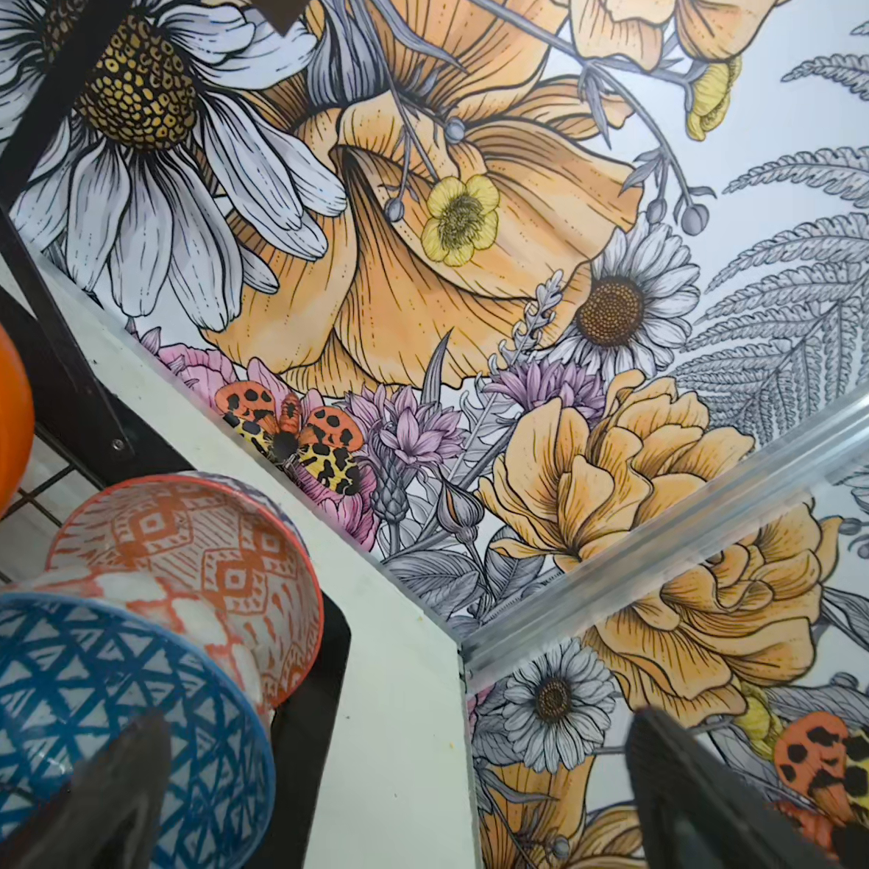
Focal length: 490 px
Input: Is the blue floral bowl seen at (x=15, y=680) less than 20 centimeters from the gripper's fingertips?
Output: yes
